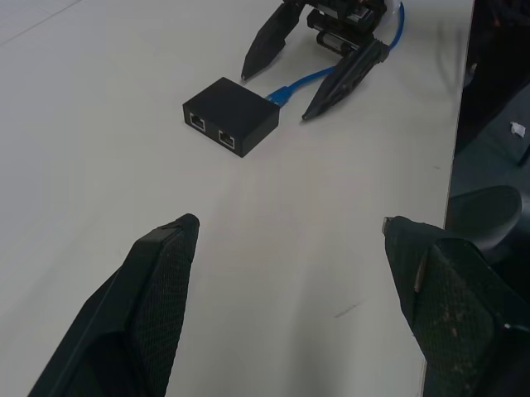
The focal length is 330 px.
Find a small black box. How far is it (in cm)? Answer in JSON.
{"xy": [227, 112], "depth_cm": 22.6}
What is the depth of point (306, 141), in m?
0.24
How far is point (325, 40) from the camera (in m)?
0.28
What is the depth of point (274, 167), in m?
0.23
